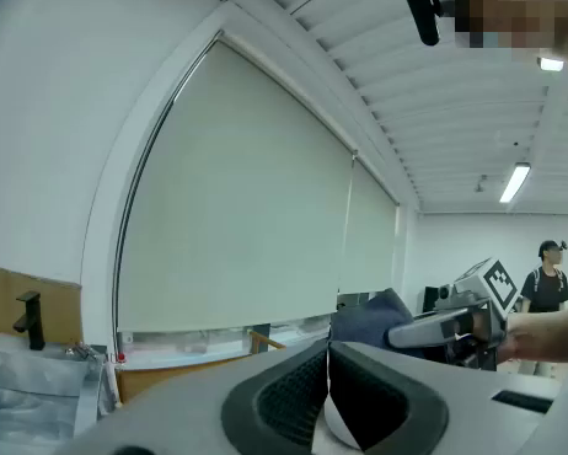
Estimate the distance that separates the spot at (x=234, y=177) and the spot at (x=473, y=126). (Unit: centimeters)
~291.5 cm
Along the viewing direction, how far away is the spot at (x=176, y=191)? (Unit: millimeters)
~969 mm
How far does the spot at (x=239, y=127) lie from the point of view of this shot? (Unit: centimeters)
~127.1 cm
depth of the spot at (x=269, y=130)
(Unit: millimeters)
~1459 mm
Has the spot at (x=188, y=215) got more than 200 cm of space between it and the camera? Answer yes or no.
no
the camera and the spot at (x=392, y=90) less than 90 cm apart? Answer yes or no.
no
